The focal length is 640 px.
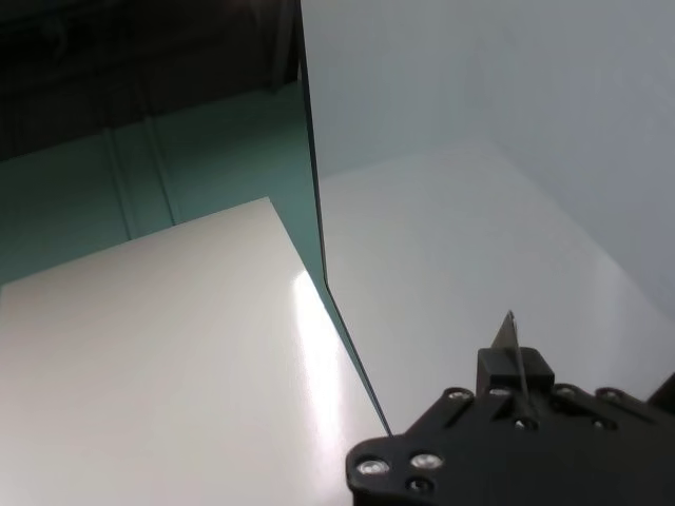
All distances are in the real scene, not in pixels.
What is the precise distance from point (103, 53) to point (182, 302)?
1.03 metres

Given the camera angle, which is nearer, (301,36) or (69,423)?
(301,36)

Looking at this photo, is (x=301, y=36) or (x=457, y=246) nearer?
(x=457, y=246)

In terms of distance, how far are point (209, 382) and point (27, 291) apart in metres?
0.62

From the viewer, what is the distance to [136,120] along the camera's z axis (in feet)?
7.19

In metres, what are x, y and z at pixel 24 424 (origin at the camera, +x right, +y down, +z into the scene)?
(-0.727, 0.366, 1.452)

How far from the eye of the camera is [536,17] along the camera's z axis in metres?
0.22

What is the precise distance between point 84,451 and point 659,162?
4.738 ft

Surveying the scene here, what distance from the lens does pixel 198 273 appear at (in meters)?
1.71

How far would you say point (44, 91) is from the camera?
7.017 feet

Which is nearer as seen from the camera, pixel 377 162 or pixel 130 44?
pixel 377 162

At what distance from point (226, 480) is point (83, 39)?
5.167ft

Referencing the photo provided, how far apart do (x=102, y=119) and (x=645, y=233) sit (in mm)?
2223

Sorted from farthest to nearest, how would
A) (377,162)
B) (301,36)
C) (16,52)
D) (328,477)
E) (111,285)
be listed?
(16,52) → (111,285) → (328,477) → (301,36) → (377,162)

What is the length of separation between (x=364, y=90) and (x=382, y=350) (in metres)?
0.36

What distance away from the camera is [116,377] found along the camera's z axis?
1.51 m

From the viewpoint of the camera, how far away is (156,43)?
7.180ft

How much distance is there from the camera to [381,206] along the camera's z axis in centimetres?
51.5

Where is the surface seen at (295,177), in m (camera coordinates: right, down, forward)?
(-0.161, -0.265, 2.002)

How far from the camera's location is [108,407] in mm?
1463

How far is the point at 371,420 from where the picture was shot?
1388 millimetres

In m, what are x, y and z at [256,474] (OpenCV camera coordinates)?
(-0.186, 0.440, 1.326)

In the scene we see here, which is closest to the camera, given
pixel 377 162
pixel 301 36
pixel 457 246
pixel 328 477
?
pixel 457 246
